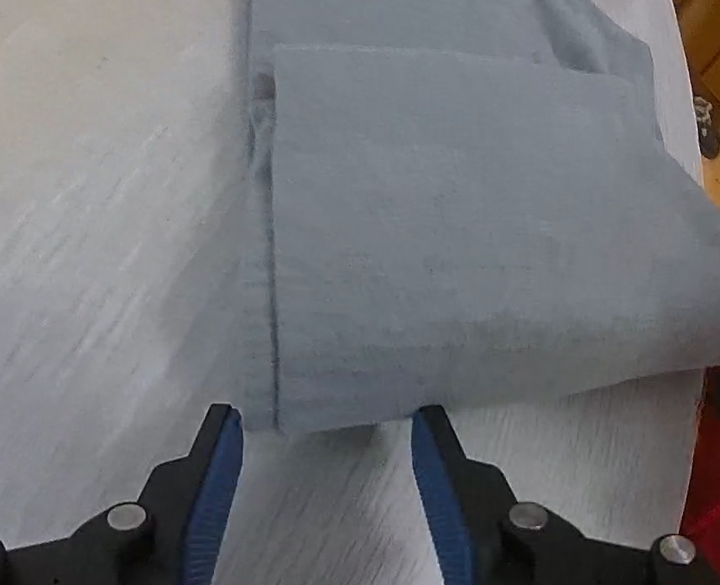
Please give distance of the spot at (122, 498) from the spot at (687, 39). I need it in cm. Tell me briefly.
Measured in 3D, the distance from the spot at (122, 498) to the spot at (687, 39) is 219.5 cm.
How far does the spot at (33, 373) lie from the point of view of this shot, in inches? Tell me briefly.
In camera coordinates, the spot at (33, 373) has a depth of 5.4 in.
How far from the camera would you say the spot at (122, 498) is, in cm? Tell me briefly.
The z-distance from the camera to the spot at (122, 498) is 13.1 cm.
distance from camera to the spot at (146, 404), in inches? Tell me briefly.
Seen from the camera, the spot at (146, 404) lies at a depth of 5.6 in.
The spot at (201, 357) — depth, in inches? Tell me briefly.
Seen from the camera, the spot at (201, 357) lies at a depth of 6.0 in.
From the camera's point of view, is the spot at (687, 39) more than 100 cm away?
yes
